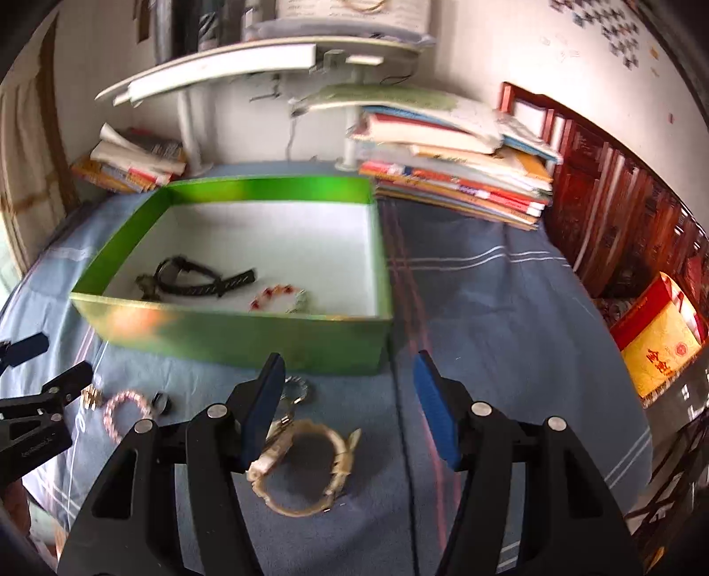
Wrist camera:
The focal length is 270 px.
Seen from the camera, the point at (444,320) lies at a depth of 24.9 cm.
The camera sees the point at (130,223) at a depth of 22.8 cm.
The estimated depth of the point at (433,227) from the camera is 34.6 cm.
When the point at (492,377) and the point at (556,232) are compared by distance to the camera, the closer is the point at (492,377).
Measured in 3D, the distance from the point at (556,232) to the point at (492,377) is 68.7 cm.
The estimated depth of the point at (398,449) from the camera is 16.6 cm.
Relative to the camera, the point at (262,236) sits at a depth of 32.4 cm.
